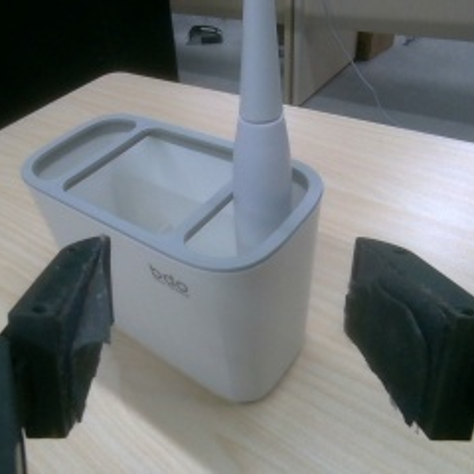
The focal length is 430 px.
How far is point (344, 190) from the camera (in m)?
0.357
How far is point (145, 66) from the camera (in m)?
1.258
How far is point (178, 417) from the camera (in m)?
0.233
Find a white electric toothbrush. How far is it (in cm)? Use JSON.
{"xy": [263, 172], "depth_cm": 16.2}
